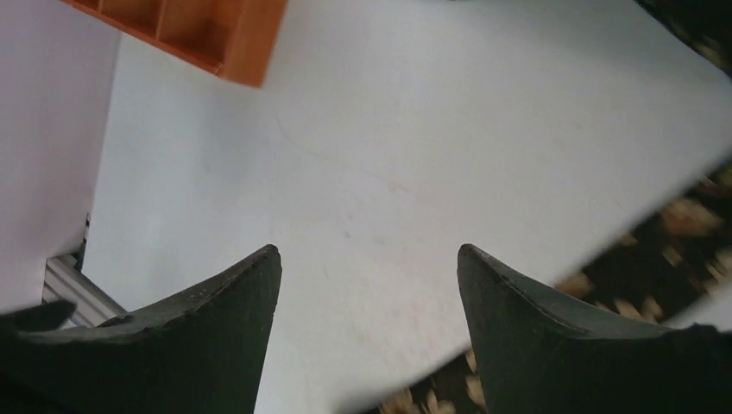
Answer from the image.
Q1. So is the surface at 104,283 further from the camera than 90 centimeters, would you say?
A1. no

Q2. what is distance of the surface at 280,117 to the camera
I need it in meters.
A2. 0.345

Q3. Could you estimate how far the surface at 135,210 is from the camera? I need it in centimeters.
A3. 44.5

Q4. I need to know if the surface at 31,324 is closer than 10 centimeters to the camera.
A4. no

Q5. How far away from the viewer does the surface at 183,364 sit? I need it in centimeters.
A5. 7.3

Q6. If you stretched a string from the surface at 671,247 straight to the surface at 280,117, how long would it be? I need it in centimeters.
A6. 31.3

